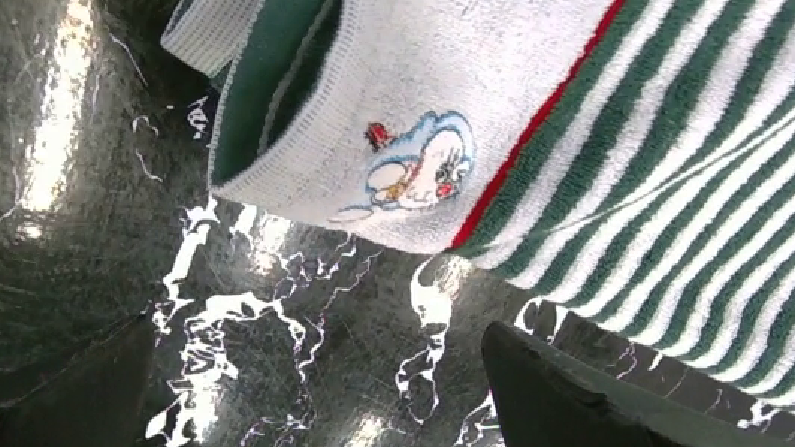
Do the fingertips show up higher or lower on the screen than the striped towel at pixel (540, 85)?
lower
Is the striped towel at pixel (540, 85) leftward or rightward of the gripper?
right
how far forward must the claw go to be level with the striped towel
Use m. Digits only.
0.071
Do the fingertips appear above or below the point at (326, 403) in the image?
above
